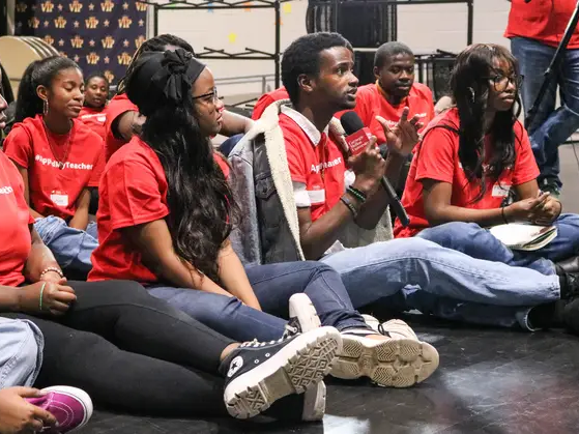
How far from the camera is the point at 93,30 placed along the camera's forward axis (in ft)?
25.8

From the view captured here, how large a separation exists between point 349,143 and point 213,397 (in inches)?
40.2

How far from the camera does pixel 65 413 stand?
197 cm

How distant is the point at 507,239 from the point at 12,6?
19.7ft

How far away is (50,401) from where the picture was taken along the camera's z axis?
6.40ft

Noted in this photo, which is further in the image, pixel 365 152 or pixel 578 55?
pixel 578 55

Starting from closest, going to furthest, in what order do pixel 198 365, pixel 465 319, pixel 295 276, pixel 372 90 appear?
pixel 198 365 → pixel 295 276 → pixel 465 319 → pixel 372 90

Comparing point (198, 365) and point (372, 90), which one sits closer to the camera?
point (198, 365)

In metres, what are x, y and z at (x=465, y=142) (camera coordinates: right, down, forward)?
(0.56, -0.24, 3.22)

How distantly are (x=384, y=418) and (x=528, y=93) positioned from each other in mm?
3167

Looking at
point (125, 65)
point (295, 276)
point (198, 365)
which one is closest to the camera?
point (198, 365)

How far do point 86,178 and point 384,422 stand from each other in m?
1.70

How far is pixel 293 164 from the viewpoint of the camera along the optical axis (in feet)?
9.21

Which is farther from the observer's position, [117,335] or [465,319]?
[465,319]

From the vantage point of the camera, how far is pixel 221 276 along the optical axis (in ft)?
8.32

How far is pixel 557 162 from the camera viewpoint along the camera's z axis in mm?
5157

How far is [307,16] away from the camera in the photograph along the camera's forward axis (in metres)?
6.70

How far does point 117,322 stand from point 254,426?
0.38 metres

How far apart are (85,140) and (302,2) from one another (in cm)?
455

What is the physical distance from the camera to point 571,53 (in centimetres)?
495

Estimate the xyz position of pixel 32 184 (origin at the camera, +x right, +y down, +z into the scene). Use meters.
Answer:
(-0.88, -0.11, 3.48)

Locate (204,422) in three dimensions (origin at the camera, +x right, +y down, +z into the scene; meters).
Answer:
(-0.19, 0.45, 2.23)

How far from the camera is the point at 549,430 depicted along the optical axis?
2227 mm
